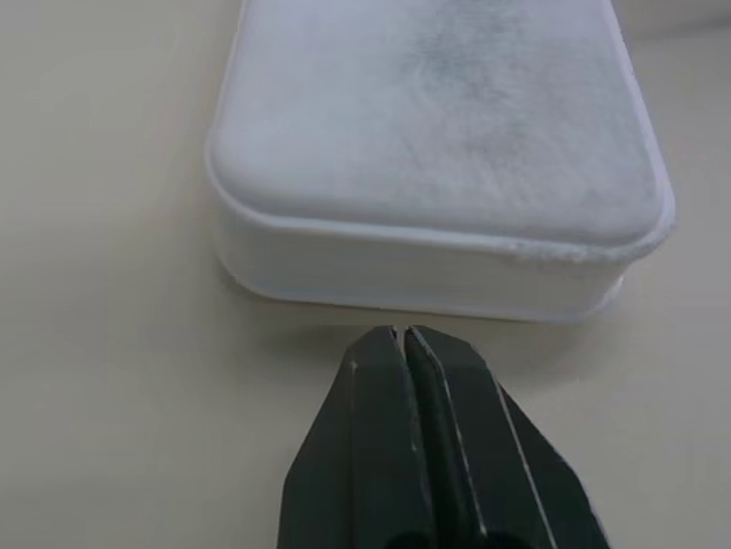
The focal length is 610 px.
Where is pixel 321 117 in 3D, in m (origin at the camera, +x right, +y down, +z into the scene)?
(-0.008, -0.026, 0.103)

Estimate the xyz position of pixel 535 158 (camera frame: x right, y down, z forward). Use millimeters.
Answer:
(28, -19, 102)

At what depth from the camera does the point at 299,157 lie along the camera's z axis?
9.8 centimetres

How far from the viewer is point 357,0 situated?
0.396 feet

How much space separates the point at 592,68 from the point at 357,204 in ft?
0.18

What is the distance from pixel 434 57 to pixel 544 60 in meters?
0.02

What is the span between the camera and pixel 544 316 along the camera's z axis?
113 mm

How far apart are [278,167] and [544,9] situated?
6.8 centimetres

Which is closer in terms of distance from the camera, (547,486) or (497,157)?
(547,486)

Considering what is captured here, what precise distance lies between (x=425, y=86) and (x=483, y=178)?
22 millimetres

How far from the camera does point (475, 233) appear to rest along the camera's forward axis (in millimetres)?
96

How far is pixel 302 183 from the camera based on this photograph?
9.5 centimetres

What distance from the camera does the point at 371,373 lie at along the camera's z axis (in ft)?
0.24

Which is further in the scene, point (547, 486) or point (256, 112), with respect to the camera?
point (256, 112)

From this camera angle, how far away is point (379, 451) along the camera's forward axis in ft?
0.20

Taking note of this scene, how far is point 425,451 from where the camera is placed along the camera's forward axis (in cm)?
6.5

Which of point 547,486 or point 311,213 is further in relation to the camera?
point 311,213

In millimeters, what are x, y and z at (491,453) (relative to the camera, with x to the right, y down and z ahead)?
(13, 18, 62)

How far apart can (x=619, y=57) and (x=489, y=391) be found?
8.2 cm

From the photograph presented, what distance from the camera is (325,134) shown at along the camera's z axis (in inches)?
3.97

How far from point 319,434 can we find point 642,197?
0.07 metres
